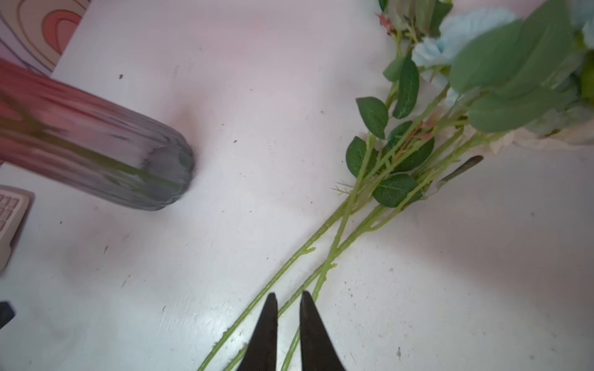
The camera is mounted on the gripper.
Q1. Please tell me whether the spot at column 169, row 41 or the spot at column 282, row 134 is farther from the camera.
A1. The spot at column 169, row 41

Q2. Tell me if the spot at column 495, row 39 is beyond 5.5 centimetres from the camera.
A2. Yes

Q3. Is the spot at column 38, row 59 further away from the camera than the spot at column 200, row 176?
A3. Yes

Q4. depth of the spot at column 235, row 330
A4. ~21.5 centimetres

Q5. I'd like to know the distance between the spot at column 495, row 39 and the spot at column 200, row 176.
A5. ~28.5 centimetres

